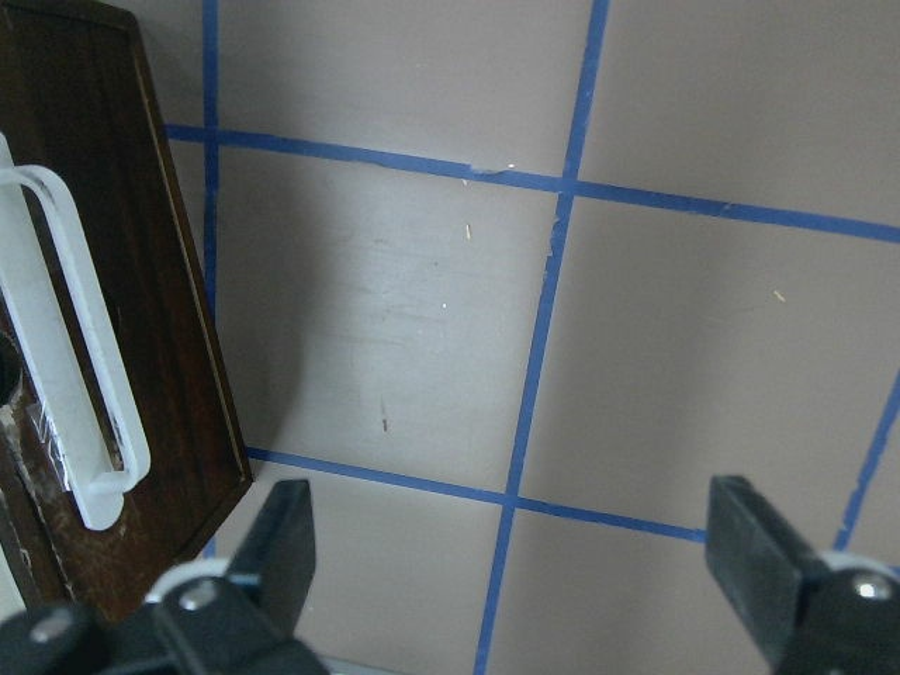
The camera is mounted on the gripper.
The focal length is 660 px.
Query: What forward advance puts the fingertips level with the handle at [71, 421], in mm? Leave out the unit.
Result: 156
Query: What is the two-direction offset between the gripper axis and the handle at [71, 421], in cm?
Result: left by 20.8; down by 3.7
